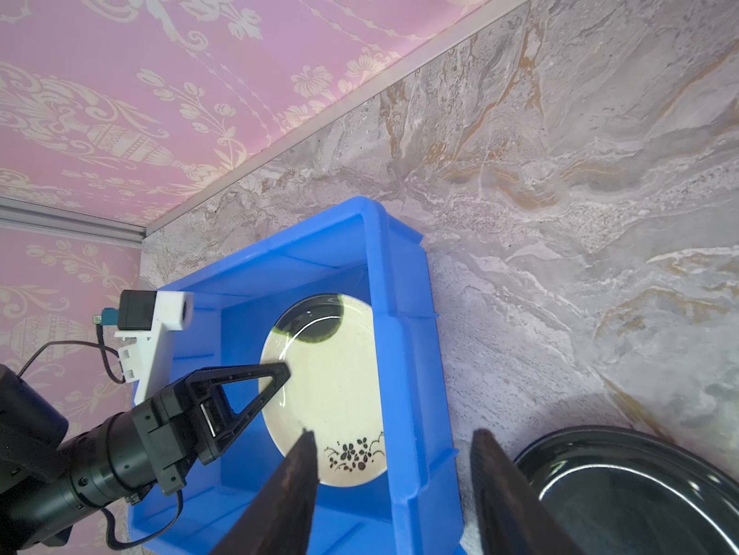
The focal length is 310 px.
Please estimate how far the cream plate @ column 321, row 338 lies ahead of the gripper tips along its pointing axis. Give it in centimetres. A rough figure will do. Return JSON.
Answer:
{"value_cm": 17}
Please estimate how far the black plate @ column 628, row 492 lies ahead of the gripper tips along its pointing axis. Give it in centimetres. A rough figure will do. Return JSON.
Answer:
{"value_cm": 5}
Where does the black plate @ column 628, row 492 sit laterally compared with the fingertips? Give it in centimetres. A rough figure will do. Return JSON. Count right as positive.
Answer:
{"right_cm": 14}
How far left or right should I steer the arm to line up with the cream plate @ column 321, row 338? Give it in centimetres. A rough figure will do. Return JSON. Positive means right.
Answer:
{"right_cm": -7}
